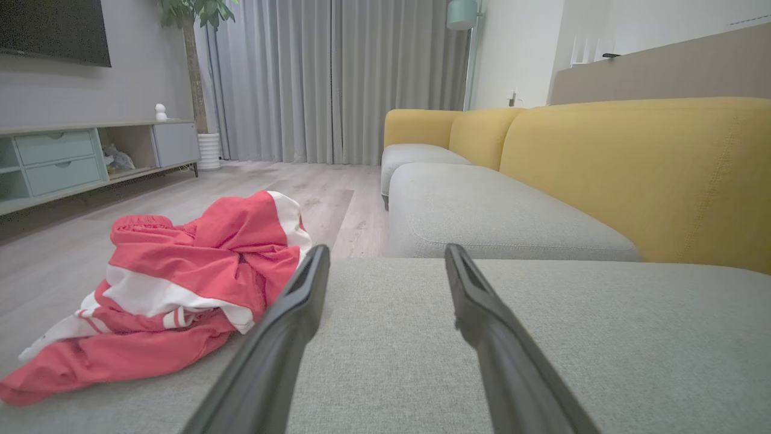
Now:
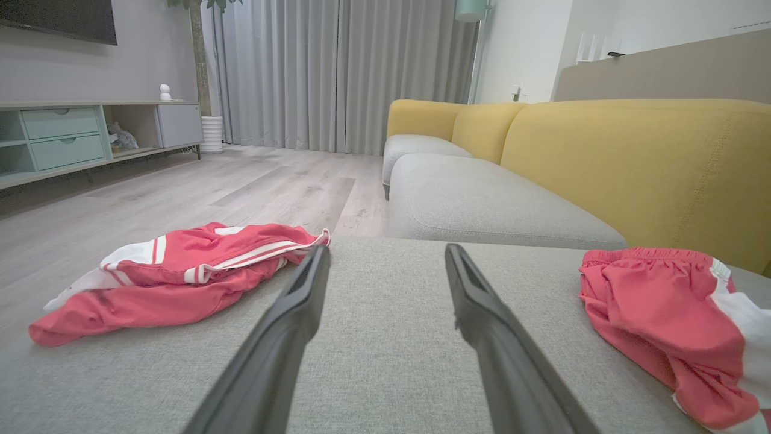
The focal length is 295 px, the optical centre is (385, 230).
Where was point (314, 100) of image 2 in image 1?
[309, 113]
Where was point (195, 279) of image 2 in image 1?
[176, 324]
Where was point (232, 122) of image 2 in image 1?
[229, 138]
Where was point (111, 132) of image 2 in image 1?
[106, 154]
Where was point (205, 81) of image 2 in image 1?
[200, 99]
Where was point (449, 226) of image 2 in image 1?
[452, 241]
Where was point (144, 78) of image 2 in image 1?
[140, 98]
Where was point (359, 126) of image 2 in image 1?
[356, 137]
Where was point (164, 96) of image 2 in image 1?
[159, 116]
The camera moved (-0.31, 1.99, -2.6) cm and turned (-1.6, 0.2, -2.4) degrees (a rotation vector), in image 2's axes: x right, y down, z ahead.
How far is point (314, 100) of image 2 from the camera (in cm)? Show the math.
In image 1: (309, 113)
Lens distortion: small
Corrected for the turn = (309, 113) rotated by (1.6, -0.2, 2.4) degrees = (312, 100)
Shift in x = 312 − 314 = -2 px, too small to triangulate
Depth by eye ≈ 345.9 cm
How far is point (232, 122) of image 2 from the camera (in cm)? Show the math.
In image 1: (229, 138)
Lens distortion: small
Corrected for the turn = (229, 138) rotated by (1.6, -0.2, 2.4) degrees = (230, 122)
Shift in x = 230 − 232 = -2 px, too small to triangulate
Depth by eye ≈ 351.5 cm
